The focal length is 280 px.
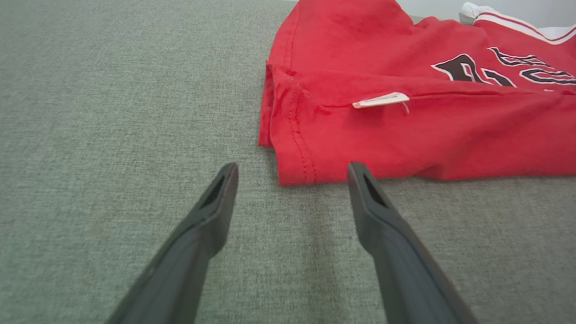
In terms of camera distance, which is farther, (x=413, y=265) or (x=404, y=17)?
(x=404, y=17)

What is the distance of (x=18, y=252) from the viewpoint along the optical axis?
4.06 inches

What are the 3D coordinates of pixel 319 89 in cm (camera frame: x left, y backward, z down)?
(-1.9, -16.8, -4.5)

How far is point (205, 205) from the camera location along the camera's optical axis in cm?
8.4

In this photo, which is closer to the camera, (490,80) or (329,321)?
(329,321)

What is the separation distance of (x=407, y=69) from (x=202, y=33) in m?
0.172

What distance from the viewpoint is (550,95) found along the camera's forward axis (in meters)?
0.176

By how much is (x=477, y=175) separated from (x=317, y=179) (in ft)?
0.320

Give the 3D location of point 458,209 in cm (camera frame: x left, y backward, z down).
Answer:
(-9.0, -14.1, 2.5)

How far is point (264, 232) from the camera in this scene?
12.1cm

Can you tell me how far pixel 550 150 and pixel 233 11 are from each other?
28.4 centimetres

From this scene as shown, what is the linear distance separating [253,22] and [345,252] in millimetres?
226

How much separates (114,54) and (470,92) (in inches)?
9.69

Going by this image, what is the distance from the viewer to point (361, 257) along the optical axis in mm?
120

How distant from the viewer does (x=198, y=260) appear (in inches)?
2.77

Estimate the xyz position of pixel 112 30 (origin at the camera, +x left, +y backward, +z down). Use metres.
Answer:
(0.144, -0.215, -0.108)

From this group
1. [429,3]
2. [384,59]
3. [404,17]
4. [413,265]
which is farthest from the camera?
[429,3]

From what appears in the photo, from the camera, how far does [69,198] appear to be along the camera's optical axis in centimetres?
11.9

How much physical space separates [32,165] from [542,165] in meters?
0.282

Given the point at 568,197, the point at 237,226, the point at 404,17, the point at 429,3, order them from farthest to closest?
the point at 429,3
the point at 404,17
the point at 568,197
the point at 237,226

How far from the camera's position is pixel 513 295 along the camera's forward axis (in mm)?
119

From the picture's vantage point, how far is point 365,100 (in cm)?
16.3

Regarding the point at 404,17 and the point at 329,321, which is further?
the point at 404,17
